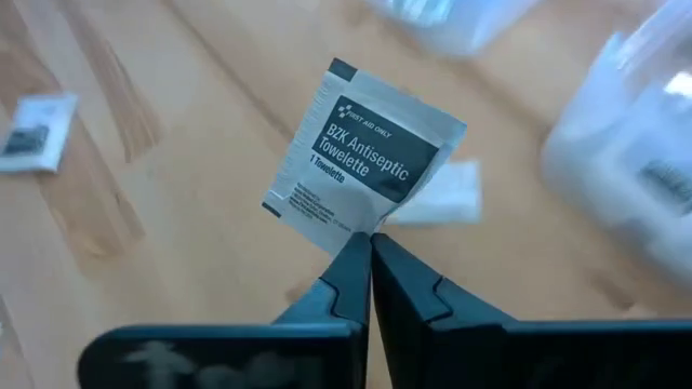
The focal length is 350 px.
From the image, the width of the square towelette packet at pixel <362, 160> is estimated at 0.044 meters.
